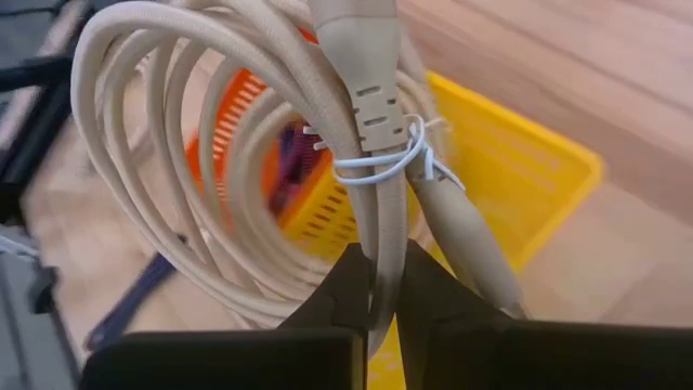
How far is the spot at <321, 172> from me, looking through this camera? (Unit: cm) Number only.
20.3

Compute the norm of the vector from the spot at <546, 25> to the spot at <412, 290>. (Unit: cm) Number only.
22.1

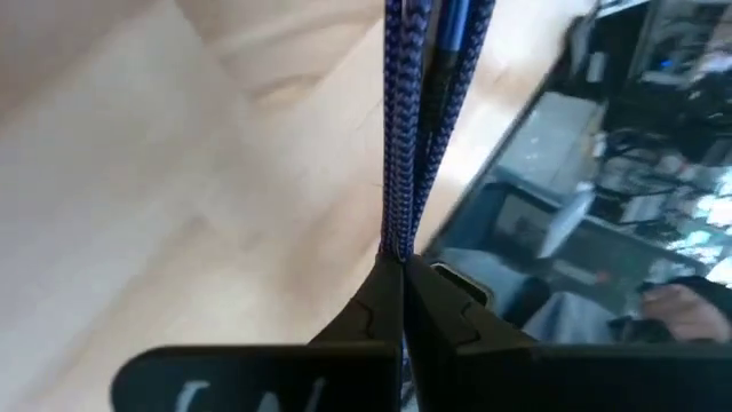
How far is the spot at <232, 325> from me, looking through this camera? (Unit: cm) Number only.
14.0

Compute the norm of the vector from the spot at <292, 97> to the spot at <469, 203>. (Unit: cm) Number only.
18.6

